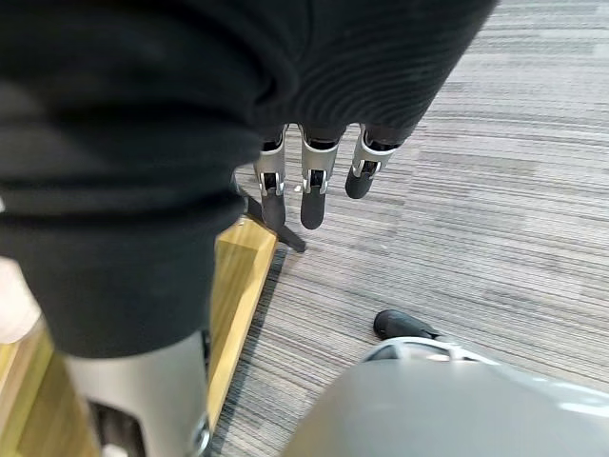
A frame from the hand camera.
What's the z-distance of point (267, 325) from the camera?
0.625 metres
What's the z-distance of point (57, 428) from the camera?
0.288 metres
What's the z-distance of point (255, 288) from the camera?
0.553 metres
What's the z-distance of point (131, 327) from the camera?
0.049 metres
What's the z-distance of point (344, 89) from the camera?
0.058 metres
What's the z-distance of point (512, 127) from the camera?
0.539 metres
